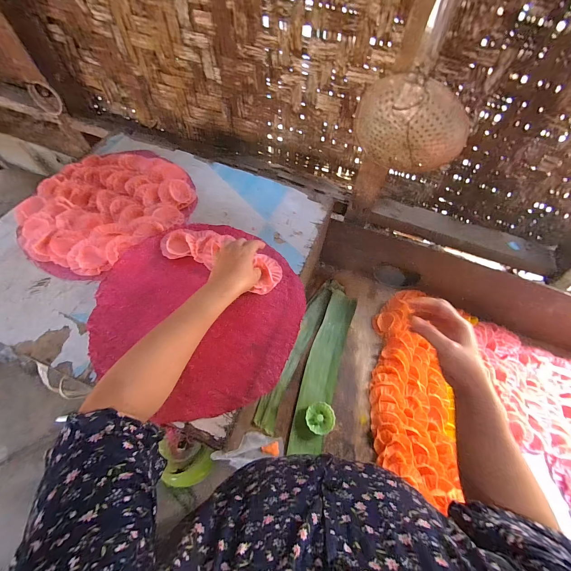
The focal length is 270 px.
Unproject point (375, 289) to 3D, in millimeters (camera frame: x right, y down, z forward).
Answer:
(260, 11, 769)

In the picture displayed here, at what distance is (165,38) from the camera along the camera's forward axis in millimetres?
634

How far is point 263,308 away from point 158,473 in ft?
0.831

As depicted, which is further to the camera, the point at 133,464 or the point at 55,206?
the point at 55,206

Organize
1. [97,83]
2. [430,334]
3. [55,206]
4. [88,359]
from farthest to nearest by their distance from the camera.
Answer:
[97,83], [55,206], [88,359], [430,334]

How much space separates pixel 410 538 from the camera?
232 mm

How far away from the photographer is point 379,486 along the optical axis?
0.972 ft

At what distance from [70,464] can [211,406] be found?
0.169 meters

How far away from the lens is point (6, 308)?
42.5cm

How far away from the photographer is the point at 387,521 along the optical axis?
0.824 ft

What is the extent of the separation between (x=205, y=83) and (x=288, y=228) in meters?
0.479

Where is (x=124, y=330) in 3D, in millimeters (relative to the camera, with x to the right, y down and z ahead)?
(-257, 71, 425)

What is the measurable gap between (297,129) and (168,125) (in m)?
0.426

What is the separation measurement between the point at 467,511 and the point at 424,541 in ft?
0.368

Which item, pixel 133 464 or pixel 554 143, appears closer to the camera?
pixel 133 464

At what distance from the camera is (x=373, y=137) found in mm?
468

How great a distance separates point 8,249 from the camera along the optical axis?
48.1 cm

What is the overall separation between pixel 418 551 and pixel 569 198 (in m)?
0.759

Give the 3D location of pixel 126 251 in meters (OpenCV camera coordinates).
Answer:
(-0.281, -0.060, 0.470)

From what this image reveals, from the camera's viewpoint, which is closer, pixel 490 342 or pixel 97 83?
pixel 490 342

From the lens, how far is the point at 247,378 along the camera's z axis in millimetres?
397

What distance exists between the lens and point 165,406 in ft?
1.179

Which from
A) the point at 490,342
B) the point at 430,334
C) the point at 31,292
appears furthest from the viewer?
the point at 490,342
